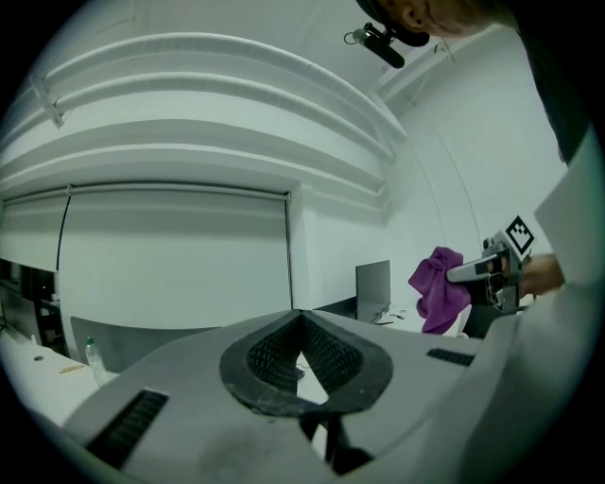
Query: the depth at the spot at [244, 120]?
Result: Roughly 66.4 cm from the viewpoint.
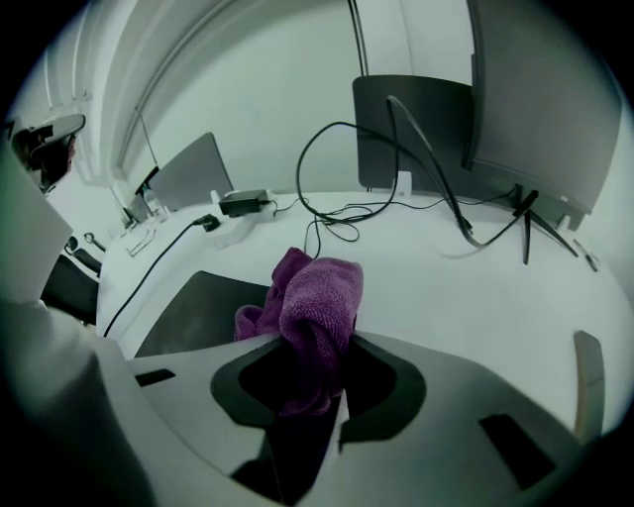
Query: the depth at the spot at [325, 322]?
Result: Roughly 7.5 cm from the viewpoint.
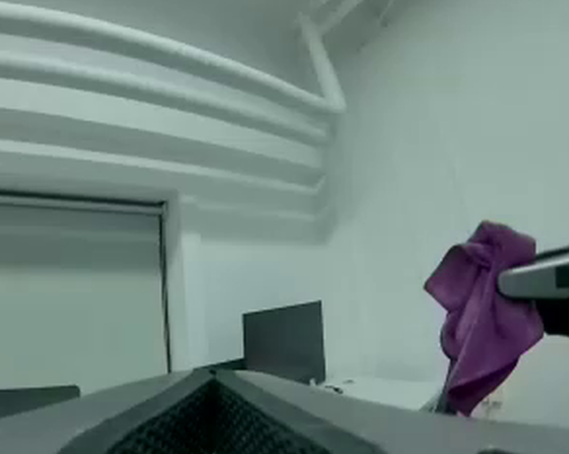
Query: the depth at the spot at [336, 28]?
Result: Roughly 197.0 cm from the viewpoint.
